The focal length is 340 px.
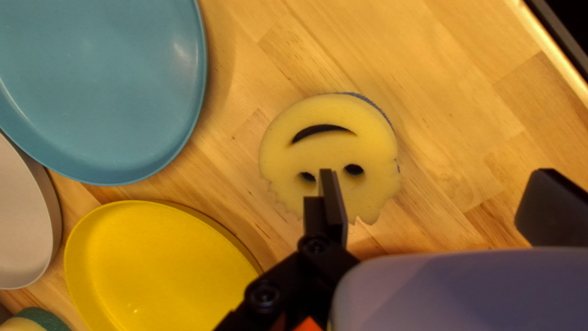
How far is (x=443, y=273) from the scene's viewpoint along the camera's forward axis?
7.2cm

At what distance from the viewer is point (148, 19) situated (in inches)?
10.71

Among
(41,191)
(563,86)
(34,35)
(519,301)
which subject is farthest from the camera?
(41,191)

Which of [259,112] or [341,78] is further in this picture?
[259,112]

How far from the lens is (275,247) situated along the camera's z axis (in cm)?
32.1

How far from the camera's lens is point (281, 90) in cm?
26.8

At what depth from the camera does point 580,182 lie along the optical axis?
0.392ft

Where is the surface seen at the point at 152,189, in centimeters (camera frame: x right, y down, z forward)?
(-14.3, 2.4, 33.4)

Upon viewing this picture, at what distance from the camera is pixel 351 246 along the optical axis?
30.1 centimetres

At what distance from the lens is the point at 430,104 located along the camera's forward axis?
244mm

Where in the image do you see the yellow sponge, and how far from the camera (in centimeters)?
(334, 141), 21.8 centimeters

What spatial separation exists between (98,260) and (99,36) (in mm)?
249

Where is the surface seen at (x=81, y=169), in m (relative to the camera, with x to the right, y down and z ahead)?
(-0.210, 0.004, 0.327)

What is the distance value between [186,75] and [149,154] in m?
0.09

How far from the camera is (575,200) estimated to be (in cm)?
11.9

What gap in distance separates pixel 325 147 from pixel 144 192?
21.2 cm

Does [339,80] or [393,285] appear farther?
[339,80]

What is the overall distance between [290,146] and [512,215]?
0.18 meters
